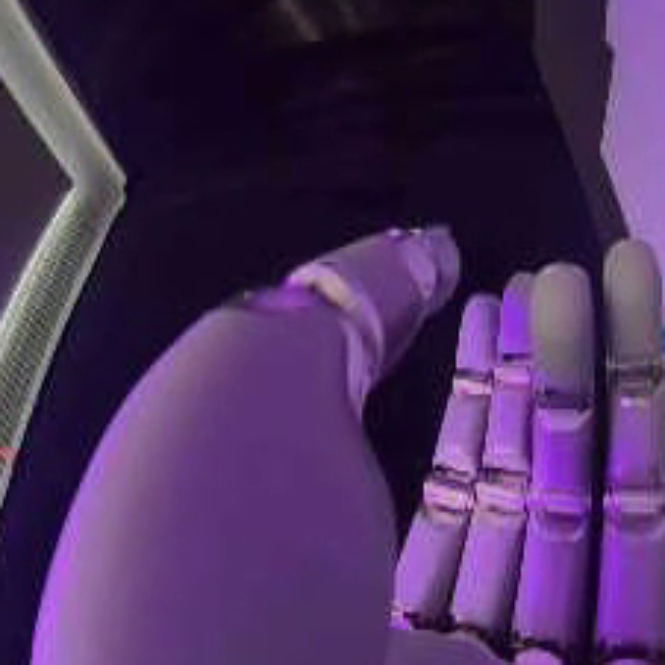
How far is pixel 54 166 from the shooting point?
4.678ft

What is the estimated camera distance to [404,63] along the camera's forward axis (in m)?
1.098

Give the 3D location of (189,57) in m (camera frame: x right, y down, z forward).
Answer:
(-0.529, -0.816, 1.313)

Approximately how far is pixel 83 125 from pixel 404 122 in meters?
1.417

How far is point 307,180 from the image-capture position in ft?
3.689

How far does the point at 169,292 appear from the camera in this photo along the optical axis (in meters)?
1.189

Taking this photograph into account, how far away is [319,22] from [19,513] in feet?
5.410

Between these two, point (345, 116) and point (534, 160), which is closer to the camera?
point (534, 160)

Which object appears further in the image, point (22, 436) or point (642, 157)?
point (22, 436)

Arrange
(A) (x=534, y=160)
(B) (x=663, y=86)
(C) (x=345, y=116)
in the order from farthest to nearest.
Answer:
(C) (x=345, y=116)
(A) (x=534, y=160)
(B) (x=663, y=86)

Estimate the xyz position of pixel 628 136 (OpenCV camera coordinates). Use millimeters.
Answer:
(264, -153, 288)

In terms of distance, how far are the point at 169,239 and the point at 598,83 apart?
1.287 meters

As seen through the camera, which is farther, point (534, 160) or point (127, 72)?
point (127, 72)

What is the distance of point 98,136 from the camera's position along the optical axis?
160.9 centimetres

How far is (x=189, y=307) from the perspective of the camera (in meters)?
1.111

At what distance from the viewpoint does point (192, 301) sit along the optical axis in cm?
111.9

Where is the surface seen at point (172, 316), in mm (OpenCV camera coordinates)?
(-475, -46, 1134)

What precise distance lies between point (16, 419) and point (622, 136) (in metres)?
1.734

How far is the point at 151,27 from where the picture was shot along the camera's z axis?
1279 mm

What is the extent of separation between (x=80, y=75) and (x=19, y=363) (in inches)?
40.56

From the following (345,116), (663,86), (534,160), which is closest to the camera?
(663,86)

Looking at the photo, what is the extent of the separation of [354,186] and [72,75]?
1472 mm

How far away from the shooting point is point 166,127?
1.530m
